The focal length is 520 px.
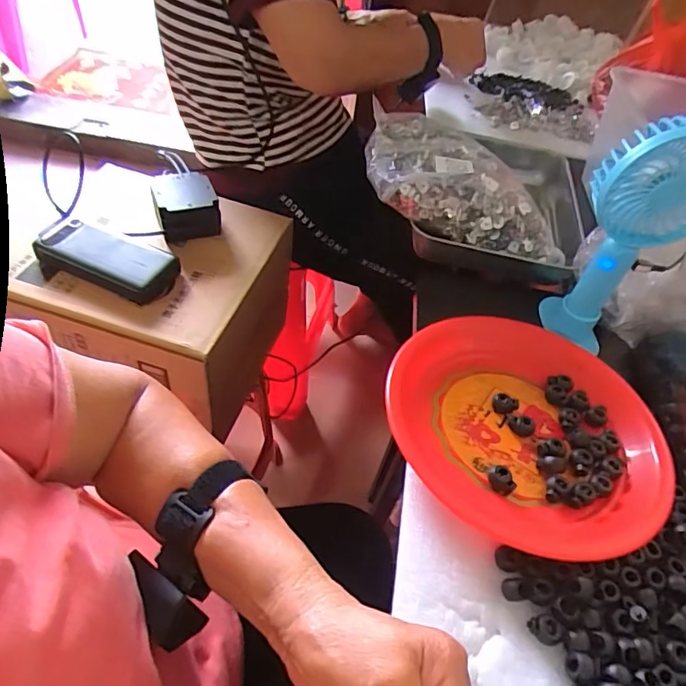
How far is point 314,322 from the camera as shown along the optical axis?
143.9 cm

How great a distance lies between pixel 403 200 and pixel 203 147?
1.465 ft

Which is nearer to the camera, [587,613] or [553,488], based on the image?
[587,613]

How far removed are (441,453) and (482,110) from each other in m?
0.64

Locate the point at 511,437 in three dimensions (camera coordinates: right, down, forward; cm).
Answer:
(14.0, 7.9, 42.9)

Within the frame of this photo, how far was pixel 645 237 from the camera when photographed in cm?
44.4

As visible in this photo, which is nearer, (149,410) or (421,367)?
(149,410)

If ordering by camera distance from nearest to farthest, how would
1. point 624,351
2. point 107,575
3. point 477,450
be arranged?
point 107,575, point 477,450, point 624,351

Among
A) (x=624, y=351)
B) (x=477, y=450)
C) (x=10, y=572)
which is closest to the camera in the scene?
(x=10, y=572)

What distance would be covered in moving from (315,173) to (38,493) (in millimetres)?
691

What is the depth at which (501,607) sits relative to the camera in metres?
0.34

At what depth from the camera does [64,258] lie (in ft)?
1.90

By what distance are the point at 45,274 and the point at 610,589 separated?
631mm

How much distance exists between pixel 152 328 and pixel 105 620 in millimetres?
348

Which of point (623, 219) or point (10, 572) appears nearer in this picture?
point (10, 572)

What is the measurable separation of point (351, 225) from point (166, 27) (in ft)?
1.29

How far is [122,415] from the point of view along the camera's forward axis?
37.4cm

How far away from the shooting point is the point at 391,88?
77.0 centimetres

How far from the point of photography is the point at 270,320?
33.78 inches

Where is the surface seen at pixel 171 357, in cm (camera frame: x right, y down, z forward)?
(-18.6, 1.6, 55.8)

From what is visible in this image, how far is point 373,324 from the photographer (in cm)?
140.5

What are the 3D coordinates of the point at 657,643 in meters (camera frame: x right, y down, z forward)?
(0.205, 0.196, 0.337)

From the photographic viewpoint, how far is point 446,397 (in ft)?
1.50
